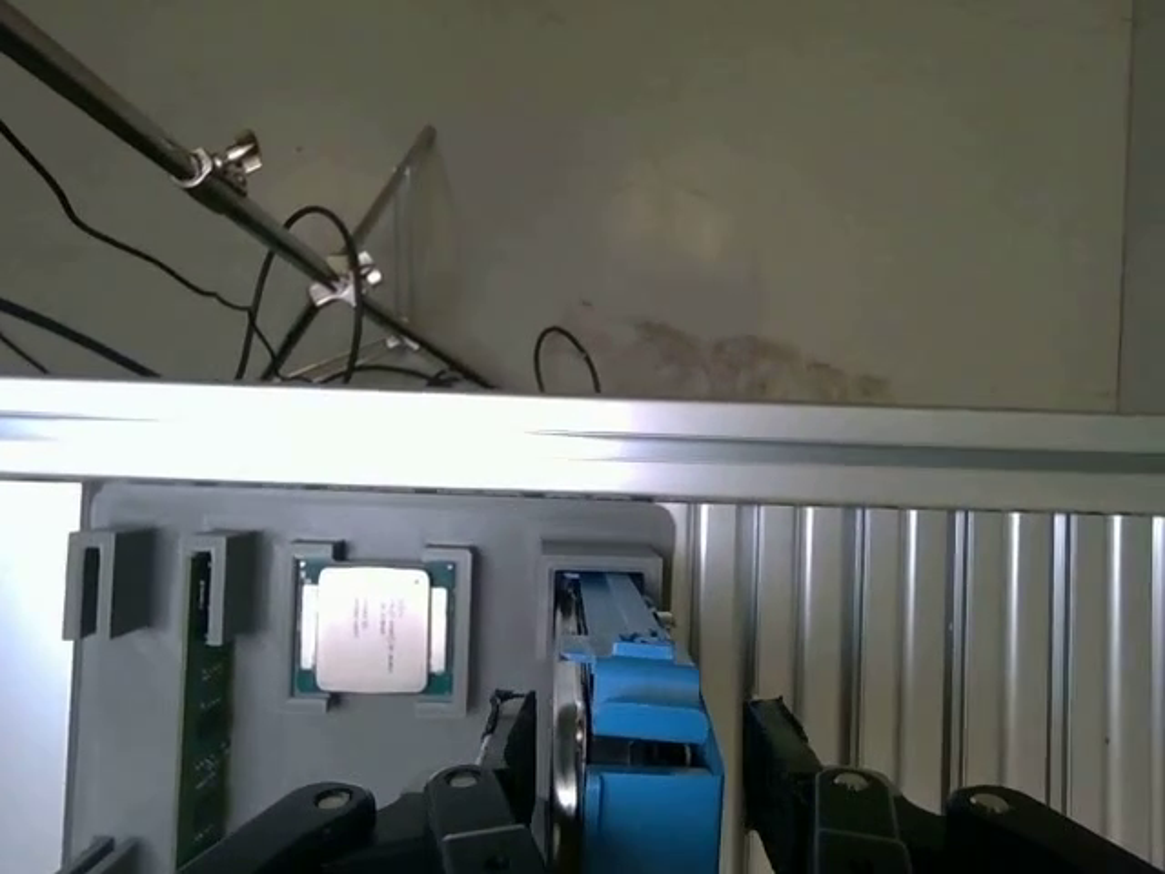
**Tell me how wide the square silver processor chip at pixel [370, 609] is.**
About 3.8 cm

